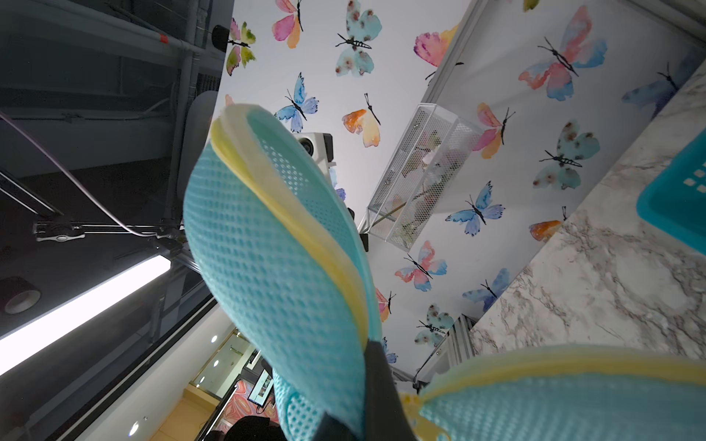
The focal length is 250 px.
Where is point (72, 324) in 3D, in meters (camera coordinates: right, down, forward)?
(-0.637, 0.222, 0.556)

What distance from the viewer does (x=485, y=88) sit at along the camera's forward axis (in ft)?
1.829

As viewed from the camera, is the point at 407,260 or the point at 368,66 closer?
the point at 368,66

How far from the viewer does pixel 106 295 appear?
0.622 m

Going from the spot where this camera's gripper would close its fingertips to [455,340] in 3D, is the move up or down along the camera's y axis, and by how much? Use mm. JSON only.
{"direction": "down", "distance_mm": 276}

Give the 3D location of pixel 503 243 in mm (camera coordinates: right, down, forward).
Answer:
(396, 62, 657)

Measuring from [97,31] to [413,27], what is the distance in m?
1.880

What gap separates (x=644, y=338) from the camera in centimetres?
32.3

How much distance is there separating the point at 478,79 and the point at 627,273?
43.4cm

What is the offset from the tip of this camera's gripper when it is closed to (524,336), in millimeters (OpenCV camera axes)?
(344, 171, 405)

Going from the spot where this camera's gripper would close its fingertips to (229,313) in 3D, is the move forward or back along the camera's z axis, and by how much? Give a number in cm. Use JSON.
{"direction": "back", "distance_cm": 1.7}

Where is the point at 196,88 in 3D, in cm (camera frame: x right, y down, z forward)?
(-139.2, -107.2, 217.1)

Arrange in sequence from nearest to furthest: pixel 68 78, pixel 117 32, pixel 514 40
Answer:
pixel 514 40, pixel 117 32, pixel 68 78

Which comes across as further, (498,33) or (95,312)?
(95,312)

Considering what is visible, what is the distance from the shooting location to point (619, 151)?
53.4 cm

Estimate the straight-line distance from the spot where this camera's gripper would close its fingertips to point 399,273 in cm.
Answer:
68.1

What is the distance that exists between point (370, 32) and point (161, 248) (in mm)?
838

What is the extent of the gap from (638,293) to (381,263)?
0.518 m

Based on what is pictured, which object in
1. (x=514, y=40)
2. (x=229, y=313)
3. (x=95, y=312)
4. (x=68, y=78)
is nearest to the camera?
(x=229, y=313)

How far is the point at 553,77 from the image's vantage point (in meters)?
0.523

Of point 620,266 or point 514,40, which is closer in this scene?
point 620,266

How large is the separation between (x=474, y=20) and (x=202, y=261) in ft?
2.087

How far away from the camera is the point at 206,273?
81 millimetres

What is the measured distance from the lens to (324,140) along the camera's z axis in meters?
0.260

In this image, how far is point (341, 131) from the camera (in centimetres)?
66.9

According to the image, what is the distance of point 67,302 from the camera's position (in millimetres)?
569

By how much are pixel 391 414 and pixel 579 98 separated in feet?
2.350
